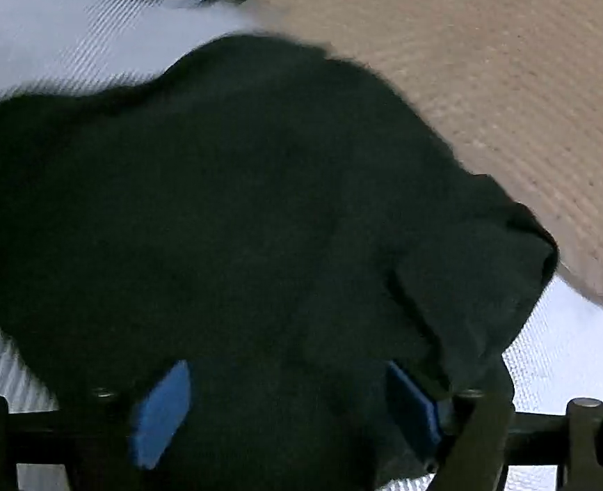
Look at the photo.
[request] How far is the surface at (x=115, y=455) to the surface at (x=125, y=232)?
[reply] 15.3 cm
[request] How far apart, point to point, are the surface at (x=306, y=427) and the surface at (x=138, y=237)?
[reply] 10.5 cm
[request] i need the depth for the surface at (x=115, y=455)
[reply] 7.0 cm
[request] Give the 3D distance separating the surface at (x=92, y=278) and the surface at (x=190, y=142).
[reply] 8.8 cm
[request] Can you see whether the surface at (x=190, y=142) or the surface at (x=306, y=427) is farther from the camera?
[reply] the surface at (x=190, y=142)
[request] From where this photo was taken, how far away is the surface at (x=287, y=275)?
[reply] 23.2 cm
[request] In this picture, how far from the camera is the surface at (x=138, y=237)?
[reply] 21.2 cm
